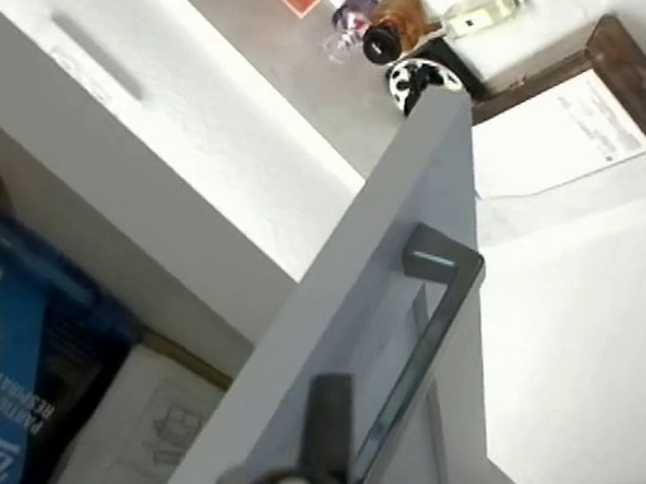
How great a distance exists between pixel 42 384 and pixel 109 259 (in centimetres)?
10.6

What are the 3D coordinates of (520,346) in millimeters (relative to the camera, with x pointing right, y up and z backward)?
(192, -102, -888)

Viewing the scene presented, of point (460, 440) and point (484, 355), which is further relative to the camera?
point (484, 355)

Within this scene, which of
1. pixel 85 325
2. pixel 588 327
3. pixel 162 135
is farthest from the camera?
pixel 162 135

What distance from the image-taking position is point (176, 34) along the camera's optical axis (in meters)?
1.01

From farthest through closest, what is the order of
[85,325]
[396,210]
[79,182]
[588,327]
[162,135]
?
[162,135], [588,327], [85,325], [79,182], [396,210]

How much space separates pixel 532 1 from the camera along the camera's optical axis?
0.96m

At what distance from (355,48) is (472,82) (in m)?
0.14

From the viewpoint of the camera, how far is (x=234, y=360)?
622 mm

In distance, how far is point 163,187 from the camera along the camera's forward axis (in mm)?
586

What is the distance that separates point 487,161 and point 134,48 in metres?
0.40

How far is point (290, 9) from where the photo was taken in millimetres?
1066

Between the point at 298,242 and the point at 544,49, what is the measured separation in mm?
337

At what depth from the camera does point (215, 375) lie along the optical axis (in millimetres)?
649

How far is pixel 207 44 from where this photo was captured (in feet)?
3.37

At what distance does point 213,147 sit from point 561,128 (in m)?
0.37

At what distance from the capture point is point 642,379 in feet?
2.35

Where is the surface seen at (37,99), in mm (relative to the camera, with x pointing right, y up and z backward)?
(-163, 81, -552)

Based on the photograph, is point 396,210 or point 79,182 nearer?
point 396,210

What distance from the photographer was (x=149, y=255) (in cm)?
56.7

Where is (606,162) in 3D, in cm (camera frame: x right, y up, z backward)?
(29.5, 8.2, -95.9)

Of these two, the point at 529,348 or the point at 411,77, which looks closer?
the point at 529,348

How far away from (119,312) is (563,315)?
430 mm
